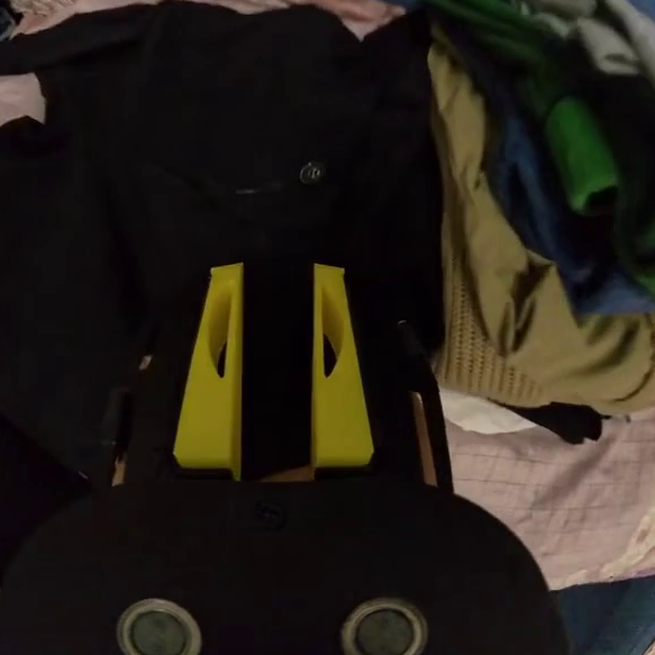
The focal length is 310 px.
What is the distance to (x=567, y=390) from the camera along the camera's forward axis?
0.183 m

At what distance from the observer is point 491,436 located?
275mm

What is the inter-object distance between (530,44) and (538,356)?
19.1 centimetres

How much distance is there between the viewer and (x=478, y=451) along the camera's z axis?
0.273 m

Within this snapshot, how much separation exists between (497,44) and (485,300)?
185 mm

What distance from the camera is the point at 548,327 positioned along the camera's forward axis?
0.510 feet

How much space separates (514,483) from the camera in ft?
0.892

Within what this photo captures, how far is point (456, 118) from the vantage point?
203 millimetres

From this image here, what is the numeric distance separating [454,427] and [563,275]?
16.8cm

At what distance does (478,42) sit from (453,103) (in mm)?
59

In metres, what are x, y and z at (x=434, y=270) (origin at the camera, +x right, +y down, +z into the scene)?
(0.079, -0.040, 0.223)

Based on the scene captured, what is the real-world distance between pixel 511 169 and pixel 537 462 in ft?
0.928

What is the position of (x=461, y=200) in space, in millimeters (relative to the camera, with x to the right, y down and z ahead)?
(85, -76, 178)

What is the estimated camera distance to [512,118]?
16.0 centimetres

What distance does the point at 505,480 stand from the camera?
0.272 m

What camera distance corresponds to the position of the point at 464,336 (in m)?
0.197

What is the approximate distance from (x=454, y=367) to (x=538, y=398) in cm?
7.5

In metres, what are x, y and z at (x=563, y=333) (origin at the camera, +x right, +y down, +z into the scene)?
(0.139, 0.008, 0.158)
